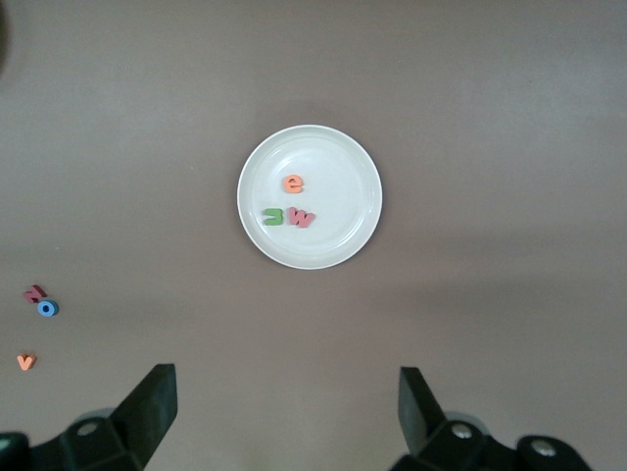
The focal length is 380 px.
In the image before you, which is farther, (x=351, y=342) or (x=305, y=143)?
(x=351, y=342)

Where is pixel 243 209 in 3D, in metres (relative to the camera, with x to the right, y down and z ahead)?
(-0.101, -0.038, 0.528)

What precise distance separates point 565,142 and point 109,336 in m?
0.74

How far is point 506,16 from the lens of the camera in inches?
19.46

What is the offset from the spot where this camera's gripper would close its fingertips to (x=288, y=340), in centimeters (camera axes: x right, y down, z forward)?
(-3.2, 10.0, 42.4)

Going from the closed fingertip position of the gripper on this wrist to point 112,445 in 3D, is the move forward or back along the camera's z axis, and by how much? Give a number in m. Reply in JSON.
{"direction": "back", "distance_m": 0.063}

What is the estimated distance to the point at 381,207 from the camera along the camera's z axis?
53.6cm

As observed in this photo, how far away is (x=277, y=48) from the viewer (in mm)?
505

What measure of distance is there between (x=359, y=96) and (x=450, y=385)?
461mm

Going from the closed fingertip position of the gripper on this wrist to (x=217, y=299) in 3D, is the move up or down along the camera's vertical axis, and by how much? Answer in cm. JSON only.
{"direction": "down", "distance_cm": 3.6}

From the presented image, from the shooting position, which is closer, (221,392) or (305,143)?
(305,143)

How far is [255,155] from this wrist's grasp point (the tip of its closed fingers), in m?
0.39

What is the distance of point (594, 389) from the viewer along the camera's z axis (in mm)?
597

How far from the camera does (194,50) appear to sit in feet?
1.66

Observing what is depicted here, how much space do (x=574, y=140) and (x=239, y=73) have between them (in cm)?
47.3

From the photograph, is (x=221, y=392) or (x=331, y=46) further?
(x=221, y=392)

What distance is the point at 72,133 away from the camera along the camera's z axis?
0.53 metres

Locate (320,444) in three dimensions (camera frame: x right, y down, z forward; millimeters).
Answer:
(8, 343, 625)

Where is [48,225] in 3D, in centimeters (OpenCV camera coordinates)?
(-39.6, -1.7, 55.6)

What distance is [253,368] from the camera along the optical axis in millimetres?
599

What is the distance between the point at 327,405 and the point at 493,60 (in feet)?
1.85

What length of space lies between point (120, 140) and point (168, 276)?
0.20 m

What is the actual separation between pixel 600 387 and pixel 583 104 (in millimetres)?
436

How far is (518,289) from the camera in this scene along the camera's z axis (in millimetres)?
567

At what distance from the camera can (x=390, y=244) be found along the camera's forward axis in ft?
1.82
